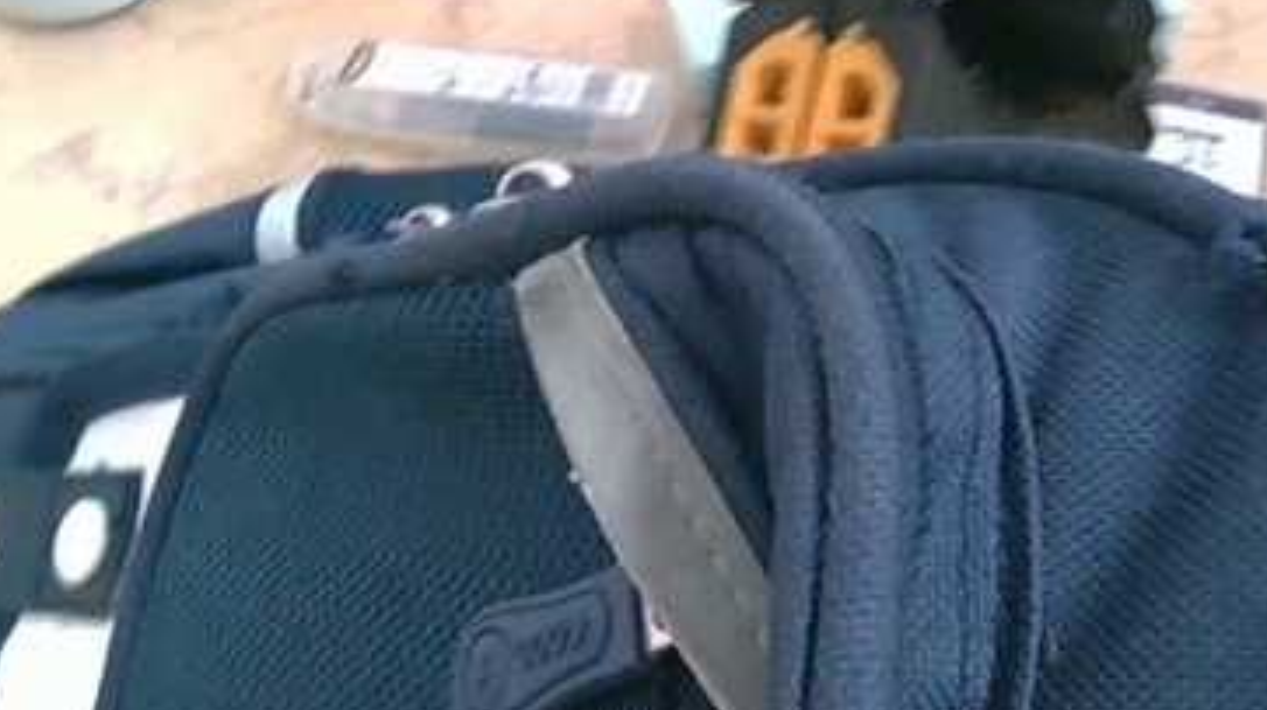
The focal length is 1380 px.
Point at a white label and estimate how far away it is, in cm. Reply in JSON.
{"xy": [418, 71], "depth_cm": 49.2}
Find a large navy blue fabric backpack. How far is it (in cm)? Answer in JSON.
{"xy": [1118, 491], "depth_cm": 11.3}
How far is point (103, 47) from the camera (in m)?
0.525
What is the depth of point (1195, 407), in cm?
11.7
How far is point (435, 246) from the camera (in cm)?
13.4
